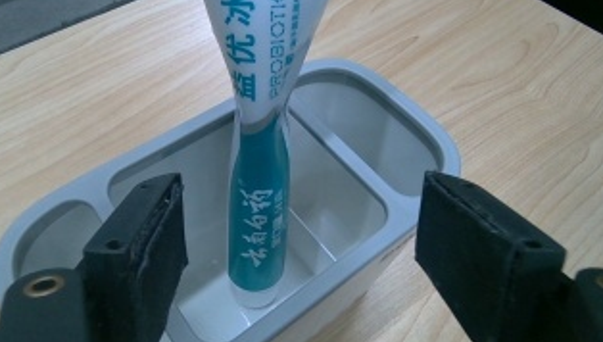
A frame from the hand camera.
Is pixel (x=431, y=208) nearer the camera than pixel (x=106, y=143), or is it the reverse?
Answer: pixel (x=431, y=208)
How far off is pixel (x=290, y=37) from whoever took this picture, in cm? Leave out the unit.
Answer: 10.5
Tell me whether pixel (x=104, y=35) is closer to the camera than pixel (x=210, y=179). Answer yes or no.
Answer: no
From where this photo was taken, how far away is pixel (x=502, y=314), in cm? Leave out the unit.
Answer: 7.4
